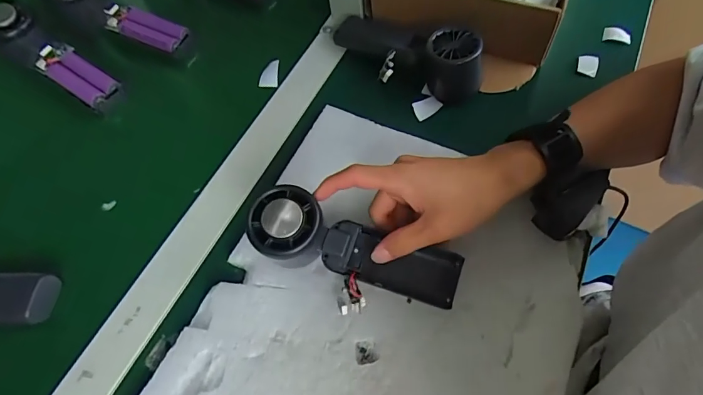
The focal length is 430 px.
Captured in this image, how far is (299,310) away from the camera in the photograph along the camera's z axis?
346 mm

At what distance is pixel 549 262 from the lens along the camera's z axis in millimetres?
340

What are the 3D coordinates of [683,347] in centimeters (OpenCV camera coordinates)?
(18.5, 8.3, 22.3)

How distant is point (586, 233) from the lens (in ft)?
1.15

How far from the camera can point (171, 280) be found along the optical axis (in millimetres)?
374

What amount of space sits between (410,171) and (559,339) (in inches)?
6.75

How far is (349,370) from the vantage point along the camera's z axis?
325 mm

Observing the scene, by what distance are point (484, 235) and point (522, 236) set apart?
3.4 cm

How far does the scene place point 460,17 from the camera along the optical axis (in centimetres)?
40.4

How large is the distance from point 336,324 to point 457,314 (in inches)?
3.72

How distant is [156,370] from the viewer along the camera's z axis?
13.32 inches

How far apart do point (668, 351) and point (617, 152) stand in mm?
184

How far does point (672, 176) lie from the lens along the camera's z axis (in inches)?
14.02

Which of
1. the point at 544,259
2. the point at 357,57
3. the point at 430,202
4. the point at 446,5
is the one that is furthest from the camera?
the point at 357,57

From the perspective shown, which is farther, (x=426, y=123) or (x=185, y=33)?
(x=185, y=33)

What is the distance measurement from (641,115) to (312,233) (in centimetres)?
29.2

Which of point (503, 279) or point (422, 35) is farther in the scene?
point (422, 35)

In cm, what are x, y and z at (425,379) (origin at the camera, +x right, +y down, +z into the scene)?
(5.6, 13.5, 31.7)

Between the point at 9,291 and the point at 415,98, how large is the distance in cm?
39.0

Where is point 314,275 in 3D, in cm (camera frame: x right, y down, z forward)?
(-2.9, 6.4, 35.9)

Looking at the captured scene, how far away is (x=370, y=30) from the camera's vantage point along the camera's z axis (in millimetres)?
459

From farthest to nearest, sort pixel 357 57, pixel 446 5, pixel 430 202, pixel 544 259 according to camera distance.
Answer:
pixel 357 57 → pixel 446 5 → pixel 544 259 → pixel 430 202

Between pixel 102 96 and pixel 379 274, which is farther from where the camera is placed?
pixel 102 96
